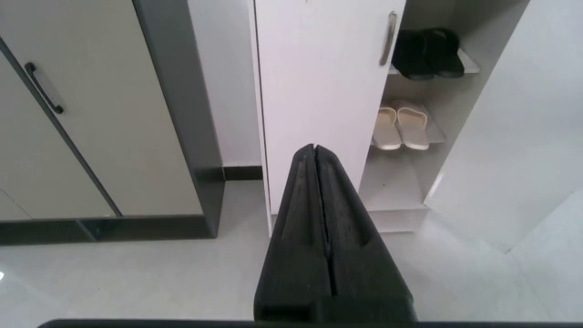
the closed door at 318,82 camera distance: 65.7 cm
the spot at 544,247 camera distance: 110.5 cm
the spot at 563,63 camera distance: 59.7 cm
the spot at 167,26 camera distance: 66.3 cm
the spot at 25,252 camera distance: 106.9 cm
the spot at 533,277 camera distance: 103.2 cm
